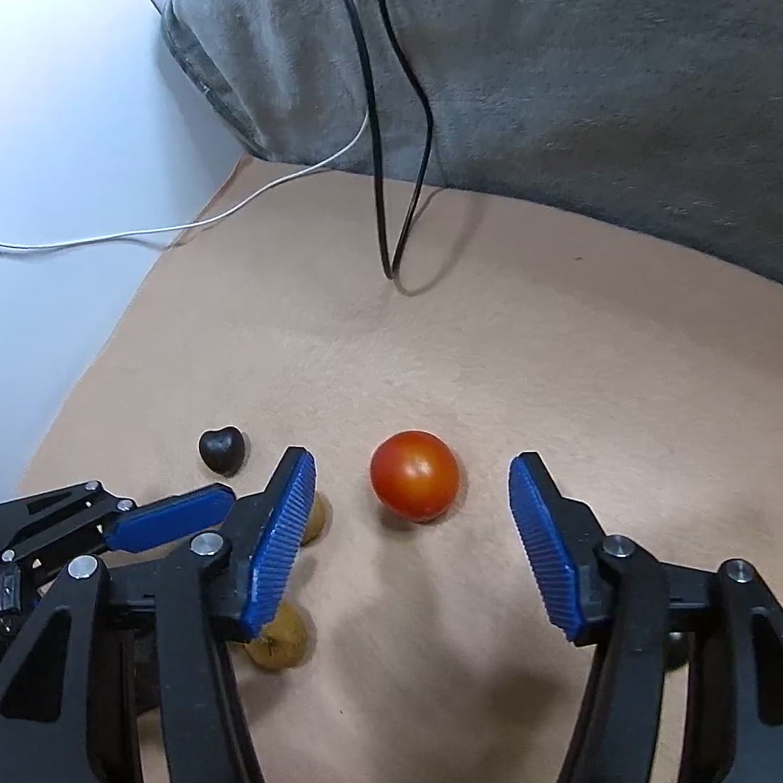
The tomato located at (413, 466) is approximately 32 mm in width.
